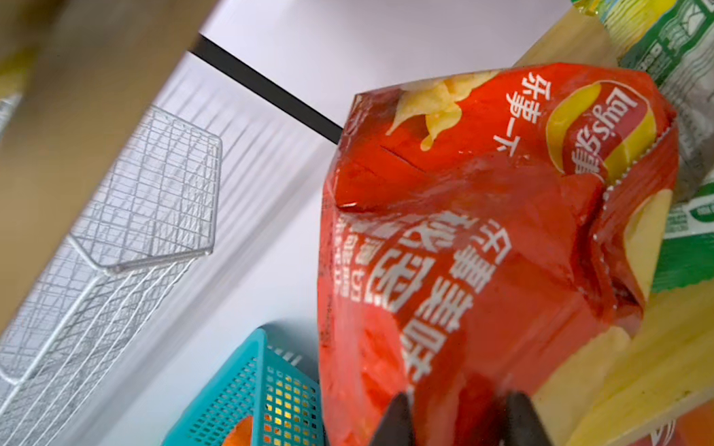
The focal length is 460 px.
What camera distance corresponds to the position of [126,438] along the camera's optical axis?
0.746m

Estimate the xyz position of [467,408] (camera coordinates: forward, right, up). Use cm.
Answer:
(7.8, 1.9, -2.8)

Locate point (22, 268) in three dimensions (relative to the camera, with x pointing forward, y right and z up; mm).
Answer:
(78, -45, -5)

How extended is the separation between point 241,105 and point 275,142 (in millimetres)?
45

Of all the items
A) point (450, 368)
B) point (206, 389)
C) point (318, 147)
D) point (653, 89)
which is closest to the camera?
point (450, 368)

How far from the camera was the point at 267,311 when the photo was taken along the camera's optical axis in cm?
58.9

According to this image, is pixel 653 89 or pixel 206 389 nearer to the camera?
pixel 653 89

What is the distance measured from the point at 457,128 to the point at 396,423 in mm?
76

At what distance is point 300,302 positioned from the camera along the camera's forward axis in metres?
0.579

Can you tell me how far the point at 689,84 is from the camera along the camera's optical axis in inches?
5.12

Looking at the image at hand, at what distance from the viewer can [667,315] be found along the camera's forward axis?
0.144 m

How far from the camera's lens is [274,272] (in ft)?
1.796

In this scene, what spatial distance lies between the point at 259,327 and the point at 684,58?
547 mm

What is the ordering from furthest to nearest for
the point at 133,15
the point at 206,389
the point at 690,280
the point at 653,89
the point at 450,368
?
the point at 206,389
the point at 690,280
the point at 653,89
the point at 450,368
the point at 133,15

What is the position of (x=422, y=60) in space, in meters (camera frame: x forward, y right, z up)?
(0.382, 0.058, 0.132)

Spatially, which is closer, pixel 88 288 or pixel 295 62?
pixel 88 288

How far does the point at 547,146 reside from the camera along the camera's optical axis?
11.3 centimetres

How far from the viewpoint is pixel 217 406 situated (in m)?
0.681

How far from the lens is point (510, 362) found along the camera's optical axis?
81 mm

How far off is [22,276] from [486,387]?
0.235 ft

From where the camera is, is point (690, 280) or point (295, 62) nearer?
point (690, 280)

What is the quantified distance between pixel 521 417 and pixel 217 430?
0.693 meters

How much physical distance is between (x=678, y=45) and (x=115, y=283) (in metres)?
0.292
